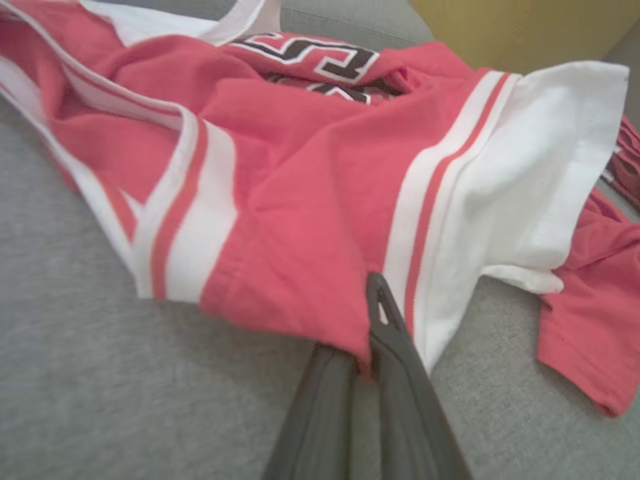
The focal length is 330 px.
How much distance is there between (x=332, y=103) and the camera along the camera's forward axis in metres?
0.129

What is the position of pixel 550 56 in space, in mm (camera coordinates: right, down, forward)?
(407, -329, 533)

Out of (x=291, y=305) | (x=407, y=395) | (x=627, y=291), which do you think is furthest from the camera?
(x=627, y=291)

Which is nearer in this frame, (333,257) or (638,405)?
(333,257)

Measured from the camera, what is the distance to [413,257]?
0.105m

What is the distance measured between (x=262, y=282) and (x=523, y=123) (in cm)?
12.3

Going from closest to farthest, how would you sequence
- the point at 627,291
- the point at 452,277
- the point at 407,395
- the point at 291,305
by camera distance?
the point at 407,395 < the point at 291,305 < the point at 452,277 < the point at 627,291

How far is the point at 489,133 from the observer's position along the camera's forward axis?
128 millimetres

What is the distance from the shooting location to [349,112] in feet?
0.418

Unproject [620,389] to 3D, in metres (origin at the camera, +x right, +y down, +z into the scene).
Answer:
(0.123, 0.061, 0.113)

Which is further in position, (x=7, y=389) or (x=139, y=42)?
(x=139, y=42)

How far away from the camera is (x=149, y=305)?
10.0cm

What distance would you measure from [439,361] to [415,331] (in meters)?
0.023

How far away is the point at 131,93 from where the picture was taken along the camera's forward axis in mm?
126

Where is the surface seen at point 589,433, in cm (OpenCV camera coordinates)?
(10.9, 7.9, 11.4)

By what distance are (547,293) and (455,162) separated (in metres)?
0.077

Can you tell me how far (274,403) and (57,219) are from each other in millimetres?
88

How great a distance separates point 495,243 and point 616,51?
0.793m

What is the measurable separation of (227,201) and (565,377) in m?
0.153

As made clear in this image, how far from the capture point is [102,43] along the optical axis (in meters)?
0.155

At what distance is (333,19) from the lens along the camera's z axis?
45.3 cm

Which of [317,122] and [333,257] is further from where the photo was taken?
[317,122]

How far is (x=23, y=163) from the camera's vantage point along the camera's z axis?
119 mm
